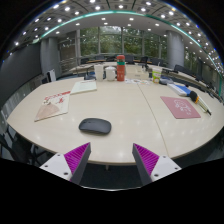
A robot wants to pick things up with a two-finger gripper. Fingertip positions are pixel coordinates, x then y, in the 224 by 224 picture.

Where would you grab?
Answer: [[94, 137], [110, 120]]

